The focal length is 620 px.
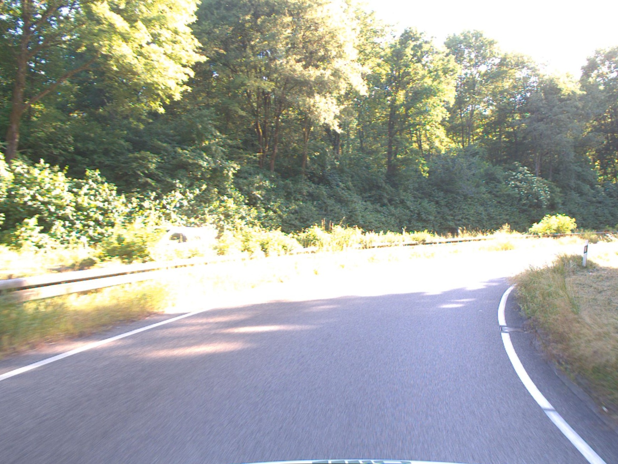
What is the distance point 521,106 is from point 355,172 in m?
23.7

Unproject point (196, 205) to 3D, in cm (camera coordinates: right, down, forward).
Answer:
(-583, -133, 3258)

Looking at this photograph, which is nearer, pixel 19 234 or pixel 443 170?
pixel 19 234

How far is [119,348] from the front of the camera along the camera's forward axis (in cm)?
751

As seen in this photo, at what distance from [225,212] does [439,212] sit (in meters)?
23.6

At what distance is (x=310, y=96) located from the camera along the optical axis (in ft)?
130

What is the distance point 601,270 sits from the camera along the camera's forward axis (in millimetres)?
22587

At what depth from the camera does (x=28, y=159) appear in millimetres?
26523

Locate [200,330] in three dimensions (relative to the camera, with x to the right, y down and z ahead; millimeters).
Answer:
(-1536, 1331, 8882)

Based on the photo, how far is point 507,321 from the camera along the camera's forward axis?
10.9 meters

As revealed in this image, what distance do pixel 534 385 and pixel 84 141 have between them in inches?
1123

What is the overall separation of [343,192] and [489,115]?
30.3 meters

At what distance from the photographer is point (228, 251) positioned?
631 inches

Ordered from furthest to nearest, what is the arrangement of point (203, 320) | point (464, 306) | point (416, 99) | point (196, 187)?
1. point (416, 99)
2. point (196, 187)
3. point (464, 306)
4. point (203, 320)

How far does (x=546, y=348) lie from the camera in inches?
308

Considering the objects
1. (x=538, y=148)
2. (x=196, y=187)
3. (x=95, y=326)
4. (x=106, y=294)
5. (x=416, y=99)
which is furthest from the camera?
(x=538, y=148)

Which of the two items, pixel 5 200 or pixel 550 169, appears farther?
pixel 550 169

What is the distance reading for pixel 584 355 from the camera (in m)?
6.74

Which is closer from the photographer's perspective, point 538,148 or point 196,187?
point 196,187

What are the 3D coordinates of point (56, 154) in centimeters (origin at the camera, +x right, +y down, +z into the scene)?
(-1148, -338, 2872)

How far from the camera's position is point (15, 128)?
27.3 meters

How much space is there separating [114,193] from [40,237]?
14.8 feet

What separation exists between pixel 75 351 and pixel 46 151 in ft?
78.6
